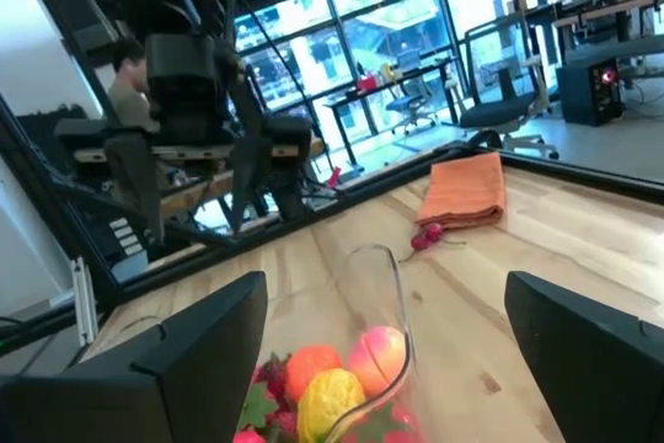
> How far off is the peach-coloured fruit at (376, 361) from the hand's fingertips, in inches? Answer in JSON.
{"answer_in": 8.0}
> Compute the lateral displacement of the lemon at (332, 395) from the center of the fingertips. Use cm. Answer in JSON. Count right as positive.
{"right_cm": -2.9}
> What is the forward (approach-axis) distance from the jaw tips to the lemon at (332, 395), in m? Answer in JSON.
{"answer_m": 0.116}
